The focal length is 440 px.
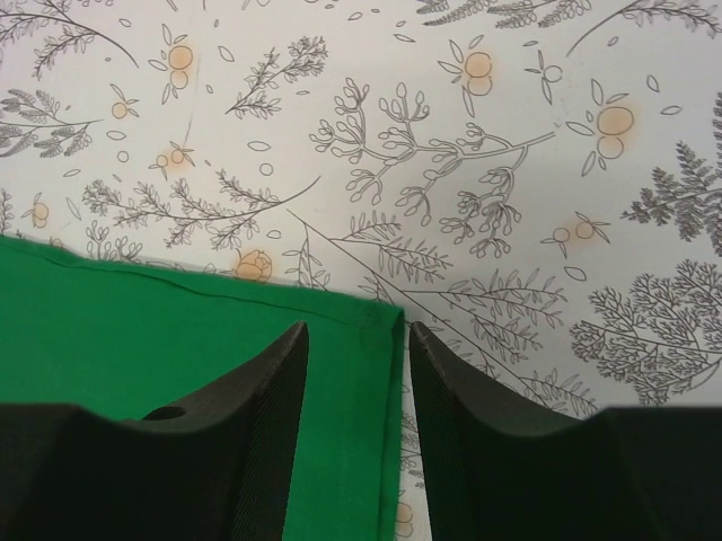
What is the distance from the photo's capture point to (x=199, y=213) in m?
0.21

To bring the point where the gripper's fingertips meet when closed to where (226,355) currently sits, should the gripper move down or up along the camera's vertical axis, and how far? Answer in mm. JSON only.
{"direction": "down", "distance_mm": 20}

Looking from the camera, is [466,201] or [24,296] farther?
[24,296]

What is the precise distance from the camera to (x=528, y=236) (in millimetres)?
182

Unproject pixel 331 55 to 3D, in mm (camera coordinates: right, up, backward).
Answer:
(-13, 96, -193)

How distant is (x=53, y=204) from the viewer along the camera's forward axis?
0.770 feet

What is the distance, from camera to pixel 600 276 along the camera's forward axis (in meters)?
0.18

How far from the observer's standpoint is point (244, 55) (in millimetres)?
202

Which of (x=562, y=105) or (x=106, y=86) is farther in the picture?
(x=106, y=86)

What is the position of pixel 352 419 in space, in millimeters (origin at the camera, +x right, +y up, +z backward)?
(-4, -67, -207)

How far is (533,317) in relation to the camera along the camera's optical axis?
0.18 metres

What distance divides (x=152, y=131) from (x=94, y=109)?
1.43 inches

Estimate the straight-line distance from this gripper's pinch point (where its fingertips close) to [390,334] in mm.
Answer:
50

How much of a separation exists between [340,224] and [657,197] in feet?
0.42

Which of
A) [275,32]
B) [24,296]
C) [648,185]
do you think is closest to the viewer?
[648,185]

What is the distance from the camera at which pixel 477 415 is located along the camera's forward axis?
0.238 ft

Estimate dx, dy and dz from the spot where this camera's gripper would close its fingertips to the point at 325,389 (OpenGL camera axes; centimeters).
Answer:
(-1.5, -3.4, -5.8)

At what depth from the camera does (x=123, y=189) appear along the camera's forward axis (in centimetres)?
22.4

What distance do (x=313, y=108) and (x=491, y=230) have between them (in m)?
0.10

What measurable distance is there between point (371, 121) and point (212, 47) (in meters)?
0.09

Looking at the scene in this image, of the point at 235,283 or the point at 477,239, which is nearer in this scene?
the point at 477,239

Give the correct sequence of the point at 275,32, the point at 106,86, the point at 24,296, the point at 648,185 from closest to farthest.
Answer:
1. the point at 648,185
2. the point at 275,32
3. the point at 106,86
4. the point at 24,296

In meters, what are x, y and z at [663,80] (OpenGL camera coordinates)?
(0.114, 0.073, -0.165)

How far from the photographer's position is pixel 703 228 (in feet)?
0.55

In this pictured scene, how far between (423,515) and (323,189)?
15.8 cm

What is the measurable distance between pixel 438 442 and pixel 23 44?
28.2 centimetres

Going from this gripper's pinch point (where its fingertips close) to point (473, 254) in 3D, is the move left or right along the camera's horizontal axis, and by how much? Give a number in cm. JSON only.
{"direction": "right", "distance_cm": 4.9}
